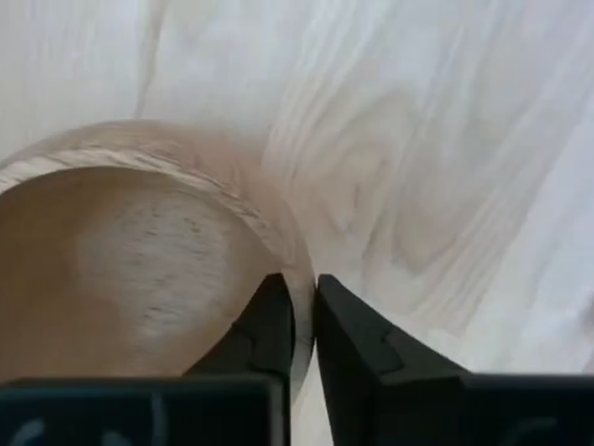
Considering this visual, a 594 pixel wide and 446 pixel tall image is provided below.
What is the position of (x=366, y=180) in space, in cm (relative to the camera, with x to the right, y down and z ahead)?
(2.4, -1.5, 14.4)

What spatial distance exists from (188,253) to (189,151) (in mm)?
55

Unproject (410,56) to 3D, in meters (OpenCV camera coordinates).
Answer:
(0.037, -0.054, 0.134)

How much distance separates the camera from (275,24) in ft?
0.433

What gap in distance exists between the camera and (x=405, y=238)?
148mm

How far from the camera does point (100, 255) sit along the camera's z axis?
0.443 ft

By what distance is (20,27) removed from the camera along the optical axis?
132 mm

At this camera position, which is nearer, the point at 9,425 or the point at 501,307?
the point at 9,425

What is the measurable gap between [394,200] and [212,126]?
0.069 m

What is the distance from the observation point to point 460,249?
0.149 m

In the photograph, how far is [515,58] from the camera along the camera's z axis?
134 mm

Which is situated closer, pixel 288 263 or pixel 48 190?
pixel 288 263

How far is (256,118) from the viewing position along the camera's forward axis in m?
0.139

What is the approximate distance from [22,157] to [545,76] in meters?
0.152

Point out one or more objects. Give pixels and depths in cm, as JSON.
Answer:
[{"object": "tan handled mug", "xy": [102, 249], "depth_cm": 13.5}]

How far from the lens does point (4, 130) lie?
0.141m

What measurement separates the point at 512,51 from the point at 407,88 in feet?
0.111

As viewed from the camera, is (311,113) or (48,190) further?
(311,113)
